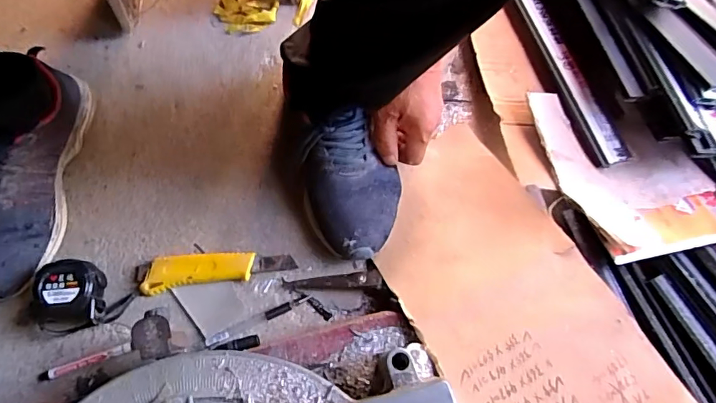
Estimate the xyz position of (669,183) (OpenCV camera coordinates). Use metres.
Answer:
(0.364, -0.021, 0.586)

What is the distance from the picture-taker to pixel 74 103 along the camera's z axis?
1.873 feet

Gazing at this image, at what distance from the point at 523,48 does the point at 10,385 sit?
73.0cm

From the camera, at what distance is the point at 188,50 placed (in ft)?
2.171

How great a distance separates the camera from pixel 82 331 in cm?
51.2

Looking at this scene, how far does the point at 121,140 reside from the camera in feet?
1.977

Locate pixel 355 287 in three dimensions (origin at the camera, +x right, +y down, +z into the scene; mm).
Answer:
(-4, 96, 537)

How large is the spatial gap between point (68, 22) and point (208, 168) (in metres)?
0.316

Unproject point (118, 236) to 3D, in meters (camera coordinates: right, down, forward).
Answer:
(-0.283, 0.042, 0.555)

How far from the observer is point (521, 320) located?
1.558 ft

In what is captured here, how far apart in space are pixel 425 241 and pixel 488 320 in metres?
0.110

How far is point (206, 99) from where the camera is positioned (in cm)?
63.5

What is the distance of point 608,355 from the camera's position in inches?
18.04

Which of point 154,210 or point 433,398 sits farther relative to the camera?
point 154,210

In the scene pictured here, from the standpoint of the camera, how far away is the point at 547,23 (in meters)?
0.666

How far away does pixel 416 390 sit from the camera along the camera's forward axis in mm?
413

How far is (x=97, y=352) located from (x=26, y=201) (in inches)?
7.17

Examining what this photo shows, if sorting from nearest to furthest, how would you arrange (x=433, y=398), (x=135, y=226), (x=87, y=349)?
(x=433, y=398) → (x=87, y=349) → (x=135, y=226)

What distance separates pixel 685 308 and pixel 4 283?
72.8 centimetres

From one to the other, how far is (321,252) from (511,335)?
22.1 cm

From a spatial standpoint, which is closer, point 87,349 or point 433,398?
point 433,398

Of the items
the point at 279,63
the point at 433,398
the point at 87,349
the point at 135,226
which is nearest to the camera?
the point at 433,398

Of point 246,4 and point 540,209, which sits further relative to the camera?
point 246,4
